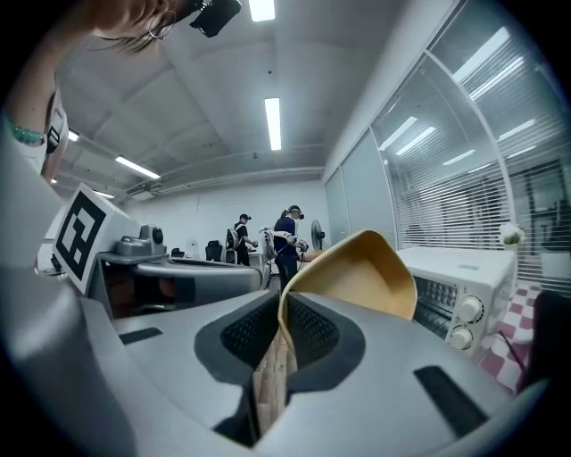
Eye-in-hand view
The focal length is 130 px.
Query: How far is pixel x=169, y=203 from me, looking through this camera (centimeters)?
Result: roughly 354.7cm
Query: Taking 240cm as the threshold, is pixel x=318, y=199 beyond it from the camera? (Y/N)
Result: Y
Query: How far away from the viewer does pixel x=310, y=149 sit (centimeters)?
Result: roughly 323.1cm
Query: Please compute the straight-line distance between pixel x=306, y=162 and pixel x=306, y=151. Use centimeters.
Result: roughly 30.9cm
